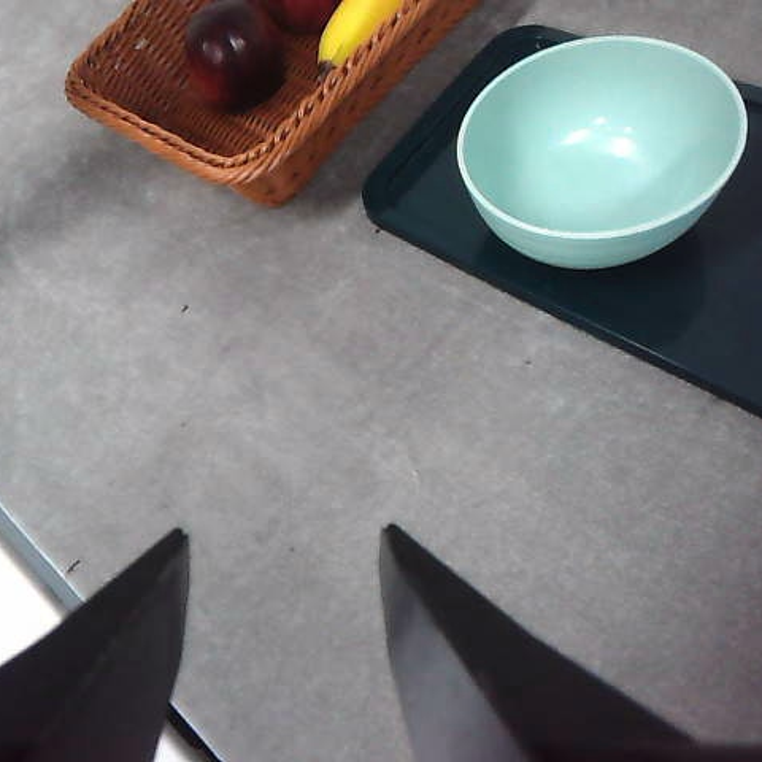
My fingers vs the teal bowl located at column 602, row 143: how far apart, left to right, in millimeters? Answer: Right 168 millimeters.
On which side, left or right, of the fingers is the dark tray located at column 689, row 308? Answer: Right.
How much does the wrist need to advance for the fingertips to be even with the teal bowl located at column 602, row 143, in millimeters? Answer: 291 millimeters.
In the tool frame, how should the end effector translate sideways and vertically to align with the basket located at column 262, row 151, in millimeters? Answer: Left 10 millimeters; up 47 millimeters.
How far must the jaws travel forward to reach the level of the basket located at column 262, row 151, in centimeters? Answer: 29 centimeters.
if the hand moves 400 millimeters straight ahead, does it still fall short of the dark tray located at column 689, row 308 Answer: No.
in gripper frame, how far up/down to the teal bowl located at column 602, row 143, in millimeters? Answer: Up 51 millimeters.
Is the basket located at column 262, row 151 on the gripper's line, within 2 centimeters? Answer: No.
